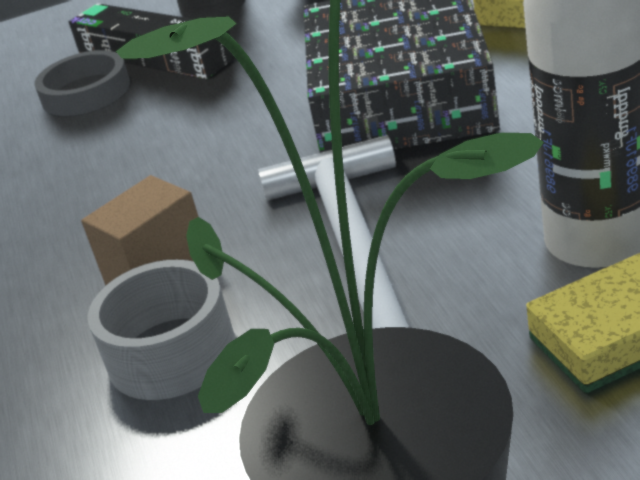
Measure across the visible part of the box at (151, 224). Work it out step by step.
Actual span ≈ 8.3 cm
Edges: (89, 243), (196, 211)
Apparent span = √((196 − 89)² + (243 − 211)²) = 112 px
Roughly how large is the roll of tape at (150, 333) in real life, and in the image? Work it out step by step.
Actual span ≈ 8.9 cm
Edges: (99, 351), (226, 308)
Apparent span = √((226 − 99)² + (351 − 308)²) = 134 px
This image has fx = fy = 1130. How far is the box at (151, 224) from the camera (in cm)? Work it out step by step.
Depth = focal length × actual span / apparent span = 1130 × 8.3 / 112 = 83.7 cm
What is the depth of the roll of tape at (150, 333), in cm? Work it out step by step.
Depth = focal length × actual span / apparent span = 1130 × 8.9 / 134 = 75.1 cm
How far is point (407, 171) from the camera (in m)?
0.925
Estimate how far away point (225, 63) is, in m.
1.149
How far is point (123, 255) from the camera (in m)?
0.811
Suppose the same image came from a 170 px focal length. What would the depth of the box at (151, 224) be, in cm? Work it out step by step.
Depth = focal length × actual span / apparent span = 170 × 8.3 / 112 = 12.6 cm
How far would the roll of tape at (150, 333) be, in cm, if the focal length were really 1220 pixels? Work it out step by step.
Depth = focal length × actual span / apparent span = 1220 × 8.9 / 134 = 81.0 cm
